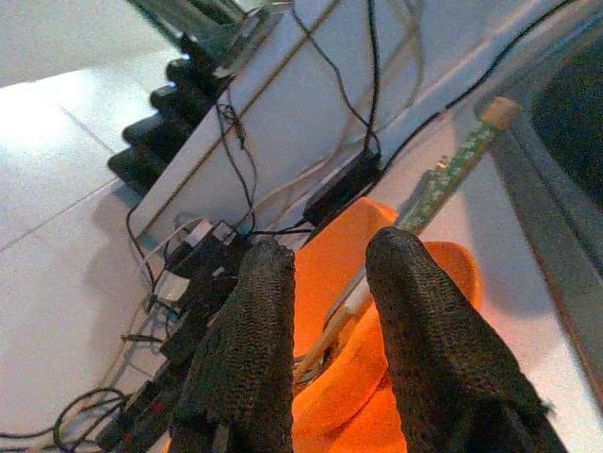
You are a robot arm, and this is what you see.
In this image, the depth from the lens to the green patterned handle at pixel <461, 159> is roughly 0.140 m.
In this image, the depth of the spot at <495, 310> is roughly 0.191 m.
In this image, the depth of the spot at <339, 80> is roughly 0.488 m.
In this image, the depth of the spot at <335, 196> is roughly 0.523 m.
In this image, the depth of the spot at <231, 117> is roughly 0.516 m.
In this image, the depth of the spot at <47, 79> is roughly 0.818 m.
